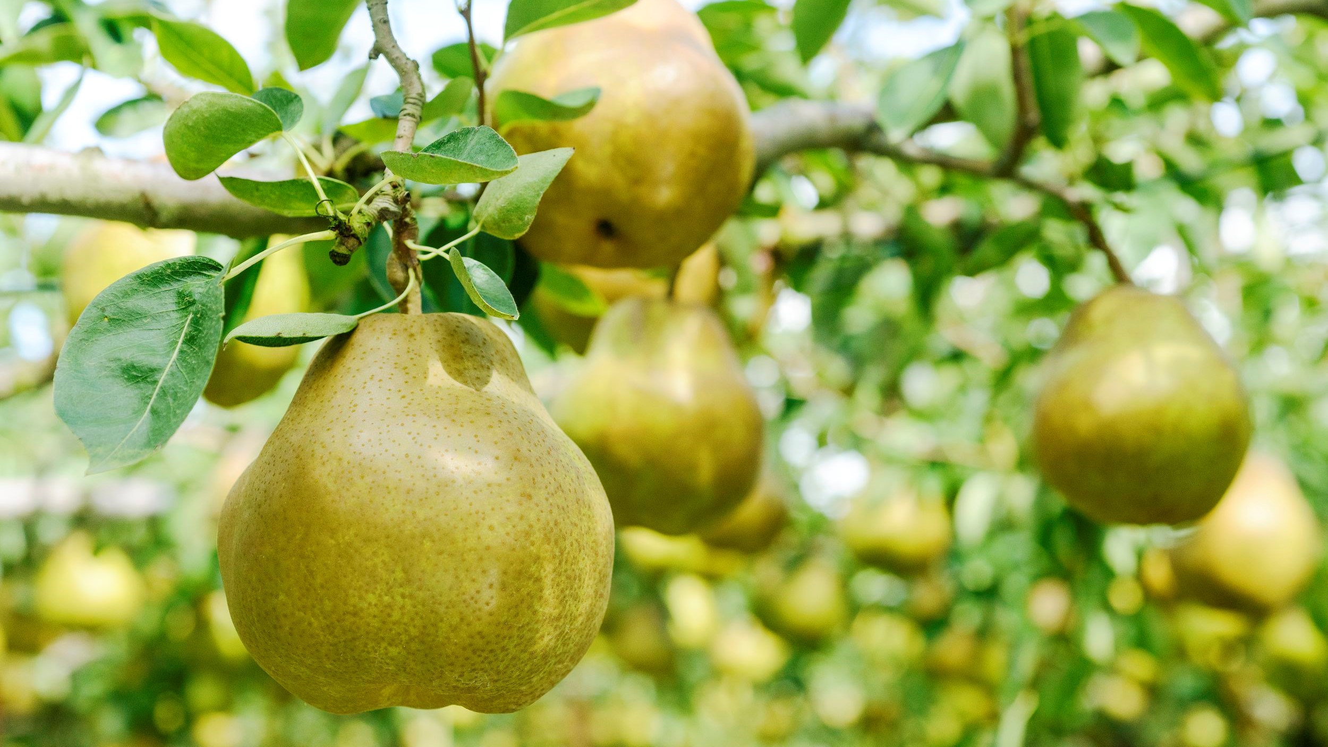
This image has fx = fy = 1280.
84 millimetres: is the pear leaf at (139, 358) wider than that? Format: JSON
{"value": false}

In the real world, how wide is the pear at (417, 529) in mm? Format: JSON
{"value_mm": 95}

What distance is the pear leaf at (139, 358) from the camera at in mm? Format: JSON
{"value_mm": 304}

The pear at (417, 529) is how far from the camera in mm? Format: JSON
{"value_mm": 299}

